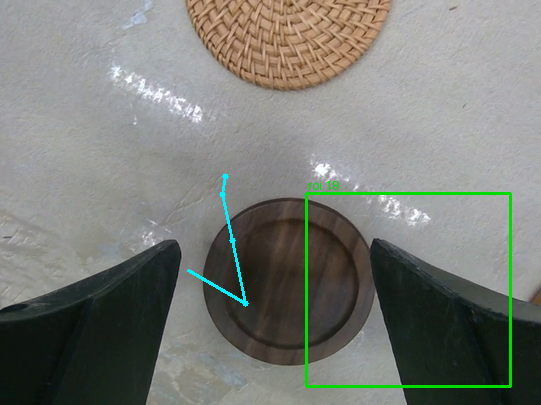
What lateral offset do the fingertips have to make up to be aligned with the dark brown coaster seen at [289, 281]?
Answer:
Right 0.3 inches
